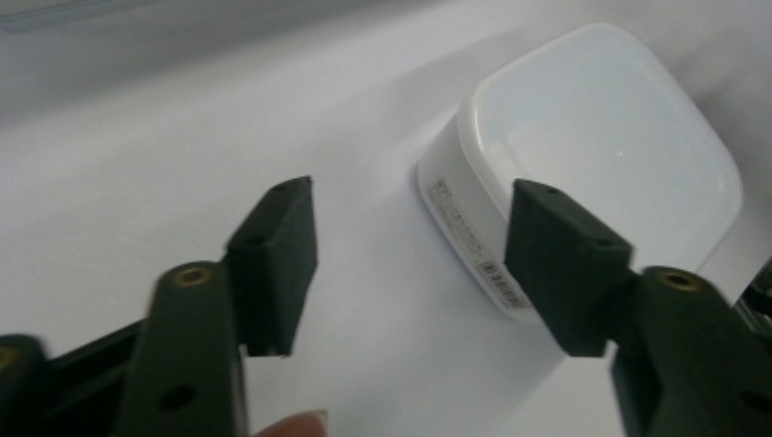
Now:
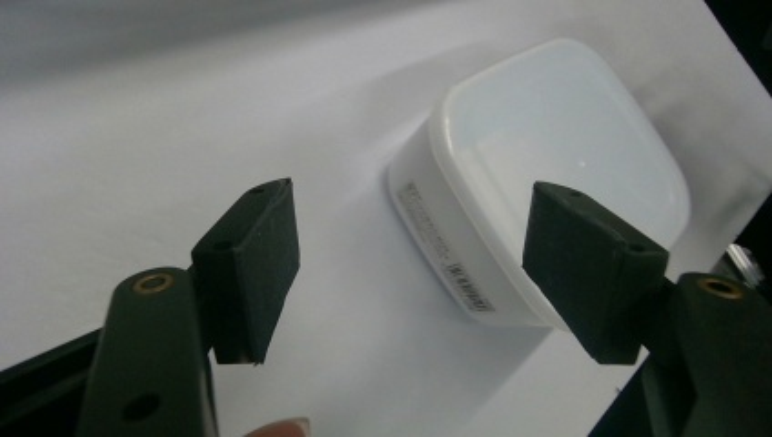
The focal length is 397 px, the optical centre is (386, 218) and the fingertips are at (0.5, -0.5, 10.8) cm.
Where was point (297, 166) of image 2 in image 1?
[327, 167]
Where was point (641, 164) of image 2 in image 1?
[685, 149]
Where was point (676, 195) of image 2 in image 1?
[726, 182]
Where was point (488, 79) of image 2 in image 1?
[518, 70]
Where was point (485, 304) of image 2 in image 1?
[520, 302]
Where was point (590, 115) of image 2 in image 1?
[628, 101]
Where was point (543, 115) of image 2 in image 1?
[576, 105]
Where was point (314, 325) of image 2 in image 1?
[342, 321]
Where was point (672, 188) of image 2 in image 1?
[721, 175]
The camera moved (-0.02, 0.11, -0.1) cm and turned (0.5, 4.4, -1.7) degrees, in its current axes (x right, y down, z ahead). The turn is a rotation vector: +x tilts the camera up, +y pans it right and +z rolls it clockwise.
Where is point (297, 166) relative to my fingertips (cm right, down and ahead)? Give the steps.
In image 1: (327, 167)
Lens distortion: small
Without the rotation = (327, 167) rotated by (-0.5, -4.4, 1.7) degrees = (297, 168)
Disparity in y = 168 - 166 = 2 px, too small to triangulate
Depth ≈ 18.8 cm
Right of the camera = (x - centre x) × depth / focal length = (297 - 386) × 18.8 / 397 = -4.2 cm
Down from the camera = (y - centre y) × depth / focal length = (166 - 218) × 18.8 / 397 = -2.5 cm
From the fingertips = (right, down, depth) - fingertips = (-4.2, -2.5, 18.8) - (0.5, -0.5, 10.8) = (-4.7, -2.0, 8.0) cm
Between the fingers? no
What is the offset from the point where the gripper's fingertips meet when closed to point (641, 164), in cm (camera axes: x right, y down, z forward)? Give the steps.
In image 1: (685, 149)
Lens distortion: small
Without the rotation = (685, 149) rotated by (-0.5, -4.4, 1.7) degrees = (641, 164)
Disparity in x = 641 - 641 = 0 px, too small to triangulate
Depth ≈ 18.9 cm
Right of the camera ≈ 12.3 cm
Down from the camera ≈ -2.6 cm
From the fingertips = (right, down, depth) - fingertips = (12.3, -2.6, 18.9) - (0.5, -0.5, 10.8) = (11.8, -2.1, 8.1) cm
Between the fingers? no
